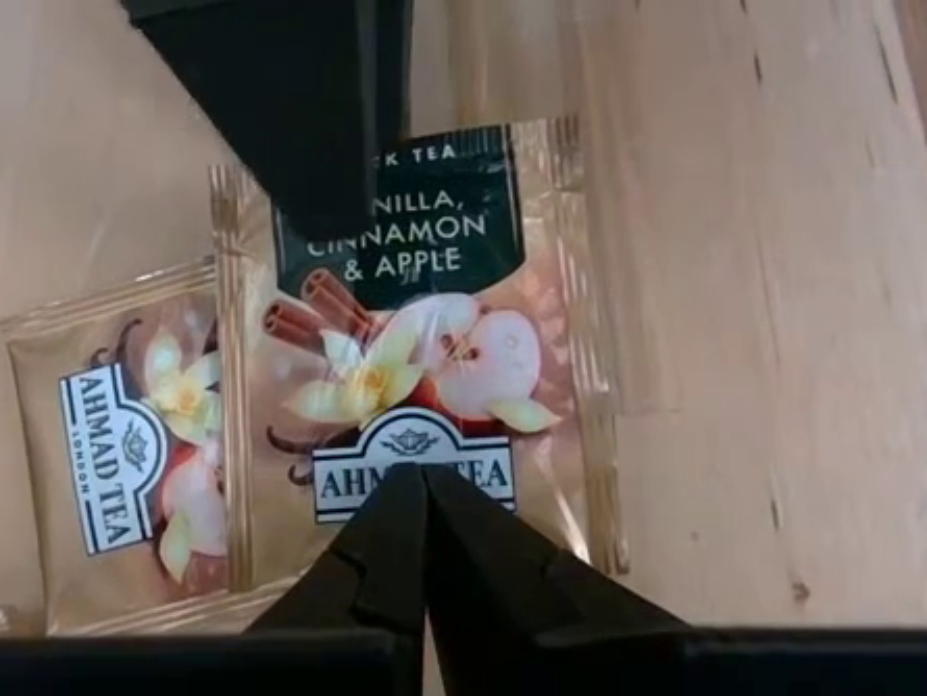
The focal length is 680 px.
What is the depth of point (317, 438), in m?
0.105
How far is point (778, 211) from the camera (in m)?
0.106
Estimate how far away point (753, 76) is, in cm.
11.2
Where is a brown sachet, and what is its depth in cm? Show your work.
Pixel: (411, 332)
Endpoints: (232, 369), (604, 343)
Size in pixels = sqrt((604 - 232)^2 + (369 - 343)^2) = 373 px
True size ≈ 5.8 cm
Depth = focal length * true size / size in pixels = 680 * 5.8 / 373 = 10.6 cm
